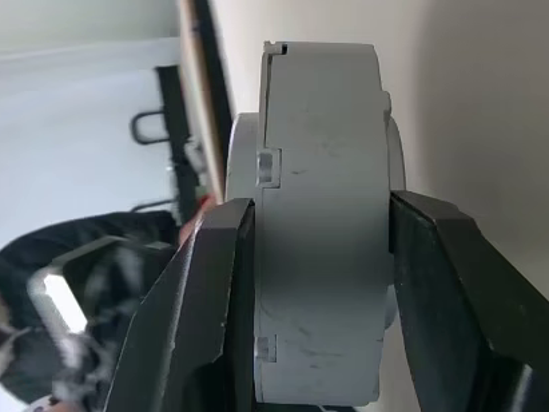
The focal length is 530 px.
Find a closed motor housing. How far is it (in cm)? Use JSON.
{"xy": [319, 224], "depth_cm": 9.3}
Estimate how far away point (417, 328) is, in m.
0.082
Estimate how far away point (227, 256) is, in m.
0.075
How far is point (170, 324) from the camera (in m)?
0.065
